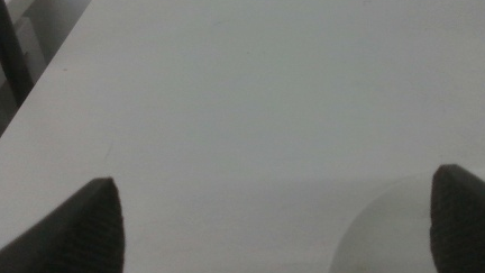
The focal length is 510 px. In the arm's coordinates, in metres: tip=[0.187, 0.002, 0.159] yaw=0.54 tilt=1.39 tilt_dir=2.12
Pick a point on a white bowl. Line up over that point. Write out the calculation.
White bowl: at (389, 229)
Going straight down, the gripper lands: below the picture
Offset right in the picture ≈ 0.054 m
Offset up in the picture ≈ 0.098 m
Picture right, in the arm's axes = (cos(yaw), sin(yaw)) = (cos(0.54), sin(0.54)) = (0.858, 0.514)
Picture up, in the arm's axes = (-sin(yaw), cos(yaw)) = (-0.514, 0.858)
Move = offset right * picture right + offset up * picture up = 0.054 * (0.858, 0.514) + 0.098 * (-0.514, 0.858) = (-0.004, 0.112) m
Goal = tip + move = (0.187, 0.002) + (-0.004, 0.112) = (0.183, 0.114) m
Distance to move = sqrt((-0.004)^2 + 0.112^2) = 0.112 m
Lined up before the move (within 0.02 m)? 0.112 >= 0.02, so no
